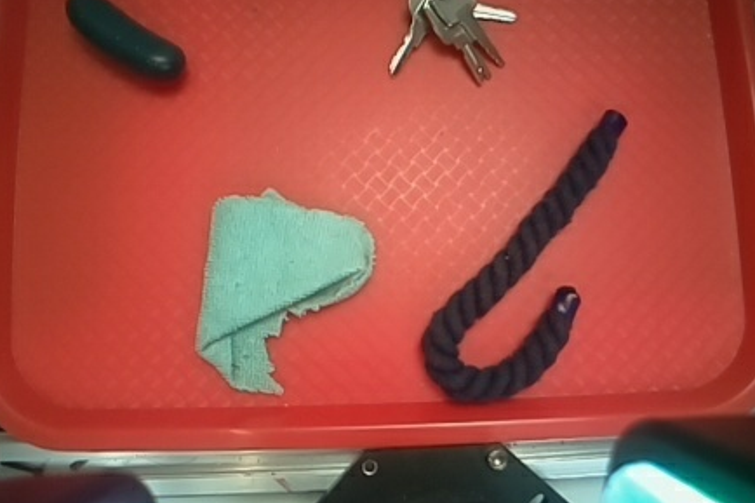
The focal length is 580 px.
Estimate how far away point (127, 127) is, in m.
0.287
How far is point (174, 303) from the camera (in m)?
0.281
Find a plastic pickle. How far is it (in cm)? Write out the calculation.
Location: (122, 35)
Edges: (110, 58), (134, 22)
Apparent size = sqrt((134 - 110)^2 + (58 - 22)^2) = 43 px
Physical size ≈ 2.1 cm
Depth = focal length * physical size / apparent size = 580 * 2.1 / 43 = 28.3 cm
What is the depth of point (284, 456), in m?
0.277
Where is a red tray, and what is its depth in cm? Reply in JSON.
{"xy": [740, 112], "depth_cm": 29.2}
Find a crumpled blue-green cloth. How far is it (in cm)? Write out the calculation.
Location: (277, 286)
Edges: (204, 284), (340, 302)
Apparent size = sqrt((340 - 204)^2 + (302 - 284)^2) = 137 px
Physical size ≈ 6.6 cm
Depth = focal length * physical size / apparent size = 580 * 6.6 / 137 = 27.9 cm
